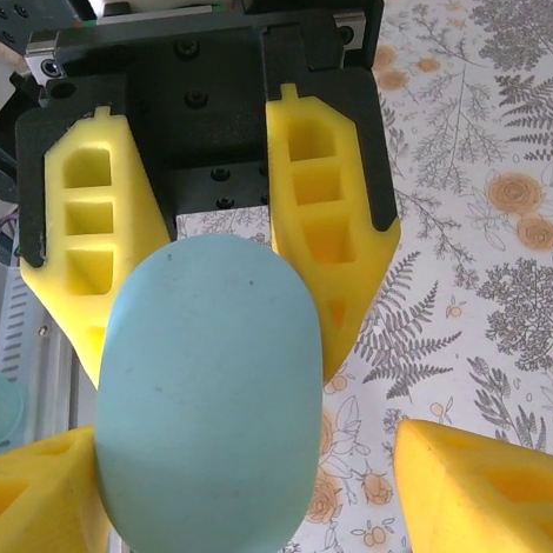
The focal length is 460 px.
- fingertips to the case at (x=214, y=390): 0.024m
